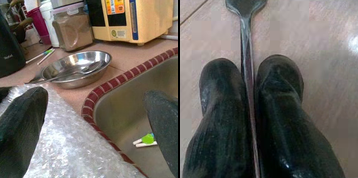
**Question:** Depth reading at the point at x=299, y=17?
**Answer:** 119 millimeters from the camera.

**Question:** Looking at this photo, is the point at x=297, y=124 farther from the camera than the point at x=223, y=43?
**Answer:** no

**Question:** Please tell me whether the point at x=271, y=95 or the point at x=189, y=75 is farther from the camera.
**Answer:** That's the point at x=189, y=75.

